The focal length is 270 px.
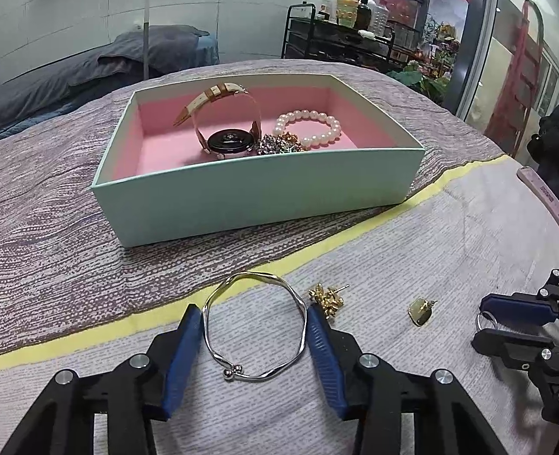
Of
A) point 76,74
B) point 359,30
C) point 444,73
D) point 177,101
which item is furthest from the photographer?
point 444,73

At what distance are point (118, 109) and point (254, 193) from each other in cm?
26.2

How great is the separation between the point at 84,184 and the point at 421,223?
26.4 cm

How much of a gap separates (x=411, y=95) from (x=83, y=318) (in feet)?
1.90

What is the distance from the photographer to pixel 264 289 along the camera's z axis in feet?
0.43

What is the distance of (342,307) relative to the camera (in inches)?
4.92

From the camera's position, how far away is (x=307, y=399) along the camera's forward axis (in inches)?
3.69

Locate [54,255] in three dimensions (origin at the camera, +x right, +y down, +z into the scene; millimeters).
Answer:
(-147, 17, 127)

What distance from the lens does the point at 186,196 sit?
0.13 m

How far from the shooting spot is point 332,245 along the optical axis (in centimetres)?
15.2

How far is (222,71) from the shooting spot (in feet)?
1.20

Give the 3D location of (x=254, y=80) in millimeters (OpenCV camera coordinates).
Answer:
(-21, -140, 224)

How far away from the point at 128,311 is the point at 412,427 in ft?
0.49

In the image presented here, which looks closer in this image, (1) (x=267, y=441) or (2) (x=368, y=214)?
(1) (x=267, y=441)

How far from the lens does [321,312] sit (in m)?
0.11

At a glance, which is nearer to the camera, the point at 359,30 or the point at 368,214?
the point at 368,214

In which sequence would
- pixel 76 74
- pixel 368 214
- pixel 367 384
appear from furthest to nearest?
pixel 76 74 > pixel 368 214 > pixel 367 384

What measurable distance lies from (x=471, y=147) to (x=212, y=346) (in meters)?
0.46

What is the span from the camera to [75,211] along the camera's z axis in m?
0.15

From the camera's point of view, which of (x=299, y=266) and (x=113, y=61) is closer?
(x=299, y=266)

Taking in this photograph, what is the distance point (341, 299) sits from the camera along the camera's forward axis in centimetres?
12.7

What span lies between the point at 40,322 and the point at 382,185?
0.22m

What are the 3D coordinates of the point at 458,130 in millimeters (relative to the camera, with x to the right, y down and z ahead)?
(340, -182, 391)
